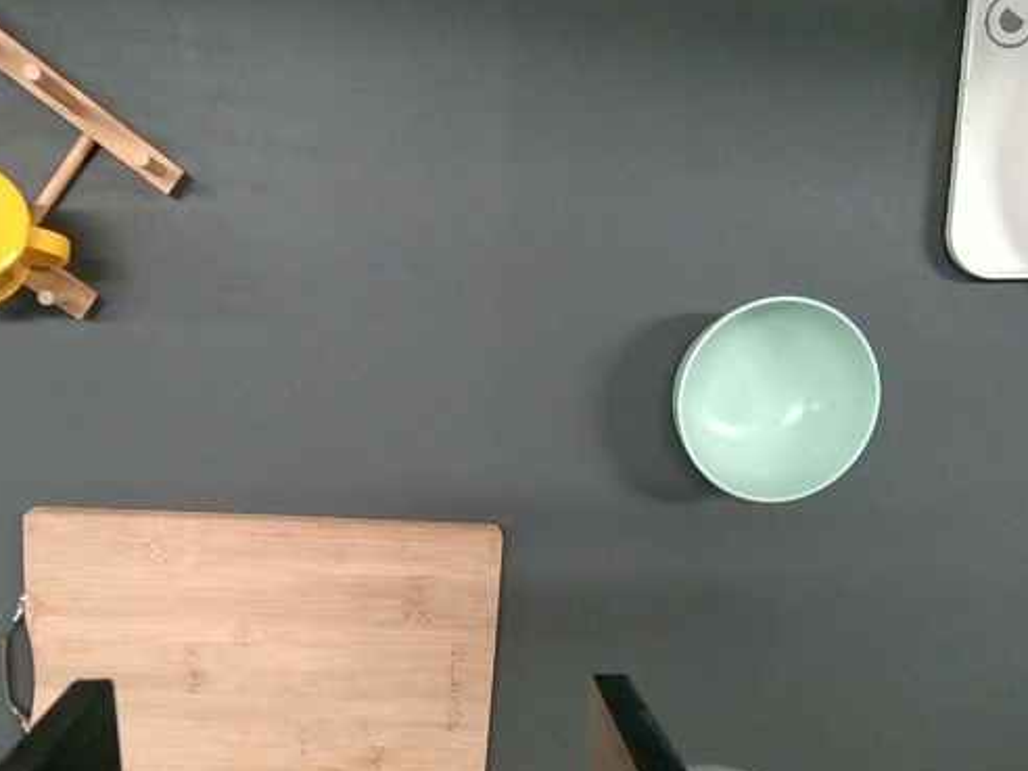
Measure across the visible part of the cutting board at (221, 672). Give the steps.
Actual size ≈ 32.7 cm
Opposite edges: (33, 666), (492, 682)
Apparent size = √((492 − 33)² + (682 − 666)²) = 459 px
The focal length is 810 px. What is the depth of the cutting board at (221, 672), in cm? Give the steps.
Distance from the camera = focal length × actual size ÷ apparent size = 810 × 32.7 ÷ 459 = 57.7 cm
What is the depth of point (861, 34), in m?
0.540
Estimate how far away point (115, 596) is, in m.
0.564
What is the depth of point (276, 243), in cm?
54.4
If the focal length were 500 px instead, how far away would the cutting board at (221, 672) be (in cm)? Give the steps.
Distance from the camera = focal length × actual size ÷ apparent size = 500 × 32.7 ÷ 459 = 35.6 cm
